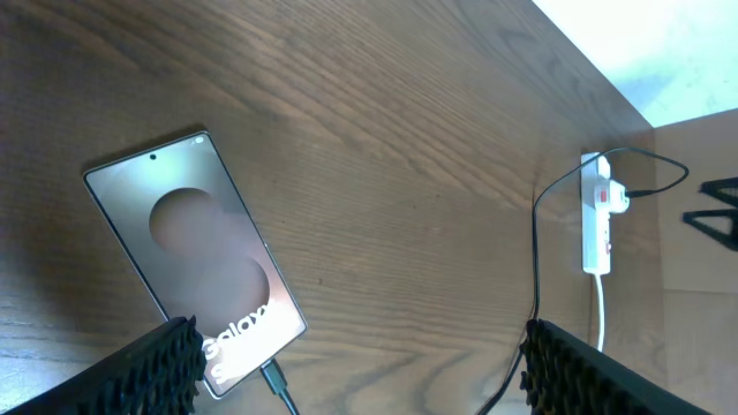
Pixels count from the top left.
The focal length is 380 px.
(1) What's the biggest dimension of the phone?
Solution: Approximately 0.158 m
